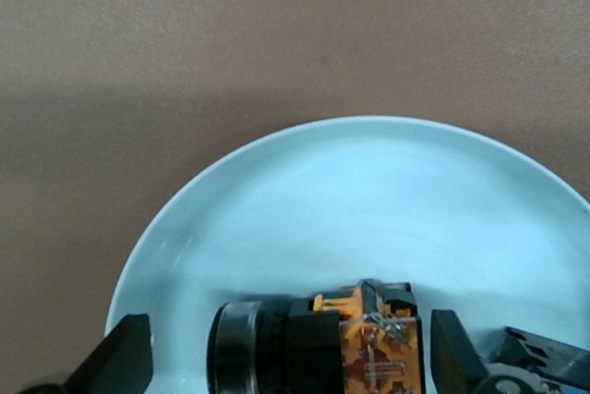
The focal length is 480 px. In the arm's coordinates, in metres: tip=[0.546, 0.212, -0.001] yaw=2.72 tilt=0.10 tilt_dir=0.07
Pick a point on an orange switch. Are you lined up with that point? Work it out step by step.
Orange switch: at (351, 367)
Spot straight below the gripper: (294, 321)
Gap right in the picture ≈ 0.020 m
Gap up in the picture ≈ -0.004 m
Picture right, in the arm's axes = (cos(yaw), sin(yaw)) = (cos(2.72), sin(2.72)) = (-0.912, 0.409)
Picture up, in the arm's axes = (-sin(yaw), cos(yaw)) = (-0.409, -0.912)
Move = gap right × picture right + gap up × picture up = 0.020 × (-0.912, 0.409) + (-0.004) × (-0.409, -0.912) = (-0.017, 0.012) m
Target = tip + move = (0.546, 0.212) + (-0.017, 0.012) = (0.529, 0.224) m
Length of the move = √((-0.017)² + 0.012²) = 0.021 m
Lined up (within 0.02 m)? 0.021 ≥ 0.02, so no
